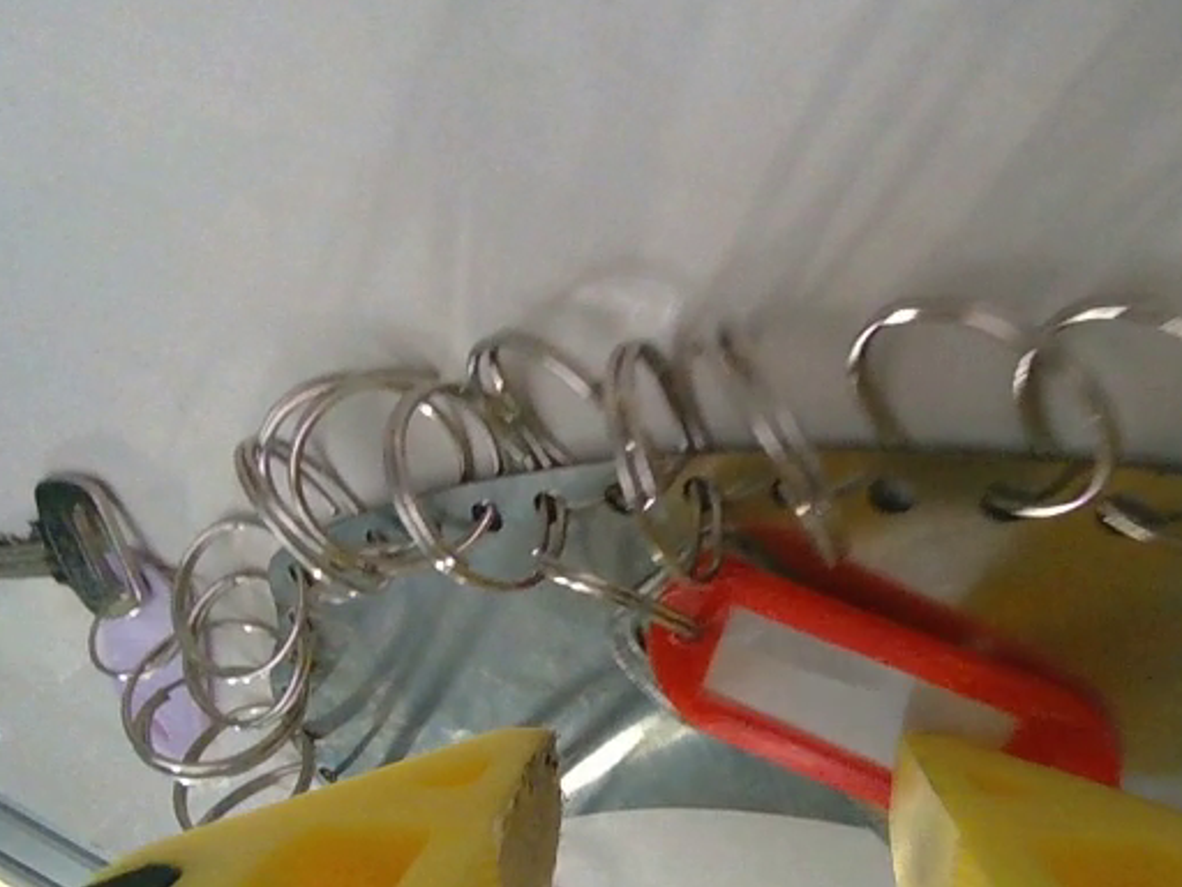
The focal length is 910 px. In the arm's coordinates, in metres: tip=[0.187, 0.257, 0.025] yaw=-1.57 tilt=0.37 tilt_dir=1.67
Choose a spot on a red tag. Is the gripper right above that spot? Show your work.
Red tag: at (869, 687)
Spot straight below the gripper: (743, 737)
Gap right in the picture ≈ 0.013 m
Gap up in the picture ≈ 0.011 m
Picture right, in the arm's axes = (cos(yaw), sin(yaw)) = (cos(-1.57), sin(-1.57)) = (0.001, -1.000)
Picture up, in the arm's axes = (-sin(yaw), cos(yaw)) = (1.000, 0.001)
Move = gap right · picture right + gap up · picture up = 0.013 · (0.001, -1.000) + 0.011 · (1.000, 0.001) = (0.011, -0.013) m
New position = tip + move = (0.187, 0.257) + (0.011, -0.013) = (0.198, 0.244) m
Length of the move = √(0.011² + (-0.013)²) = 0.017 m
Lined up (within 0.02 m)? 0.017 < 0.02, so yes
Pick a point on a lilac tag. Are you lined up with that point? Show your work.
Lilac tag: at (130, 613)
Spot straight below the gripper: (743, 737)
Gap right in the picture ≈ -0.115 m
Gap up in the picture ≈ -0.024 m, ignoring height (the point only appears above the landing spot because of the viewpoint)
Picture right, in the arm's axes = (cos(yaw), sin(yaw)) = (cos(-1.57), sin(-1.57)) = (0.001, -1.000)
Picture up, in the arm's axes = (-sin(yaw), cos(yaw)) = (1.000, 0.001)
Move = gap right · picture right + gap up · picture up = -0.115 · (0.001, -1.000) + (-0.024) · (1.000, 0.001) = (-0.024, 0.115) m
New position = tip + move = (0.187, 0.257) + (-0.024, 0.115) = (0.163, 0.372) m
Length of the move = √((-0.024)² + 0.115²) = 0.117 m
Lined up (within 0.02 m)? 0.117 ≥ 0.02, so no
